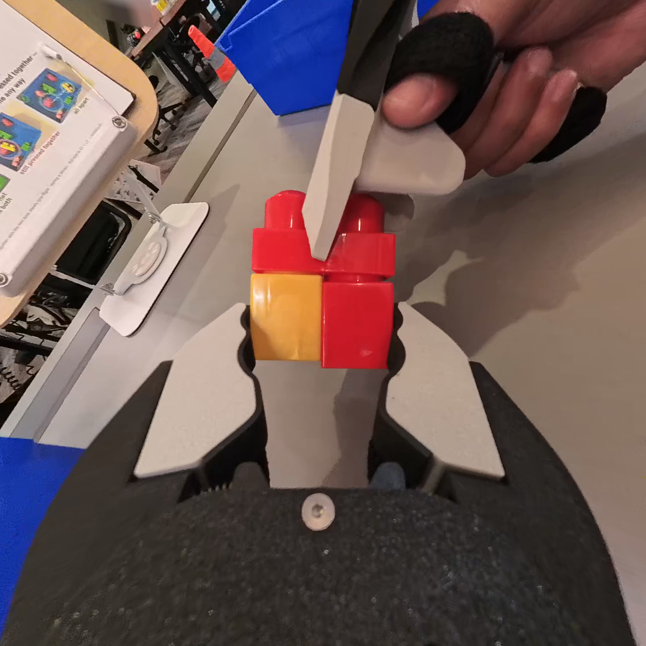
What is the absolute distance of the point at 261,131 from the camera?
424 mm

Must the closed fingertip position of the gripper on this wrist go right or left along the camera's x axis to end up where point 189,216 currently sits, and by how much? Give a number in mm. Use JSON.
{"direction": "left", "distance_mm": 206}

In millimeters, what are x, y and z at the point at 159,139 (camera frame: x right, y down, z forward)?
(-2368, -2660, 3921)

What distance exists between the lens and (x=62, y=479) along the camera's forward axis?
0.775 feet

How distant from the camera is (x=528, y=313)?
0.145 m

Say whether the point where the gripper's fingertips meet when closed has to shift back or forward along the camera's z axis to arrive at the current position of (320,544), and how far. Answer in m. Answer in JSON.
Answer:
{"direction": "back", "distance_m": 0.098}

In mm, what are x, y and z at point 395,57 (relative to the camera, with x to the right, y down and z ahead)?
(26, -94, 96)

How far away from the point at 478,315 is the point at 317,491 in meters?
0.144

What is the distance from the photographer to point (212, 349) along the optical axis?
9.4 centimetres

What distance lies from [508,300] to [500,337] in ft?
0.075

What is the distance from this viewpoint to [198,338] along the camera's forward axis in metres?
0.099

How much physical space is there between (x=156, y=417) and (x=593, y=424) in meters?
0.167

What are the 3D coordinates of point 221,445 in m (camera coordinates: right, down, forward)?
(-0.024, 0.029, 0.064)

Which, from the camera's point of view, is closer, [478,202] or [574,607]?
[574,607]

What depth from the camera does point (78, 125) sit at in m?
0.277

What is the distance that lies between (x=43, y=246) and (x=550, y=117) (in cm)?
39.8

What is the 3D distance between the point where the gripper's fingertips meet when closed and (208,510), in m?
0.106

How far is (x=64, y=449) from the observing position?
0.281m

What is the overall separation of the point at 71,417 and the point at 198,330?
24.3cm

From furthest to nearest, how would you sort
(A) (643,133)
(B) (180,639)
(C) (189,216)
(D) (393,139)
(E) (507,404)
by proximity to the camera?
(C) (189,216) > (A) (643,133) > (D) (393,139) > (E) (507,404) > (B) (180,639)

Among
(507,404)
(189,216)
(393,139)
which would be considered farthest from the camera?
(189,216)

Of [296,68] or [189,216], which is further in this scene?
[189,216]

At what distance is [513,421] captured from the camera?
0.227 ft

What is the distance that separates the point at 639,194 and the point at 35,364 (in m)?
3.627

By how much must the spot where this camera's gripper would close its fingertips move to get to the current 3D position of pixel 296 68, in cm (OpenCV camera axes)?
(-3.0, -28.5, 17.0)

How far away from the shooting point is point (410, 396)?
7.6cm

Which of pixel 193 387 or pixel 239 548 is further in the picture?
pixel 193 387
